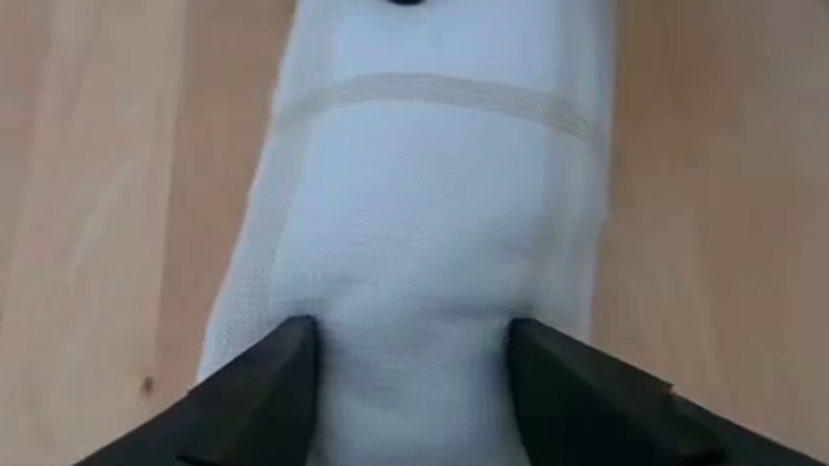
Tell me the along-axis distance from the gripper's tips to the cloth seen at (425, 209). Approx. 0.5 in.
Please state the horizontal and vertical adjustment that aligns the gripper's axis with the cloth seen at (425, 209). Right by 0.1 in, up by 0.9 in.
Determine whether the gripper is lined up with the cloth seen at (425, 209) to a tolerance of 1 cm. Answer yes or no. No.
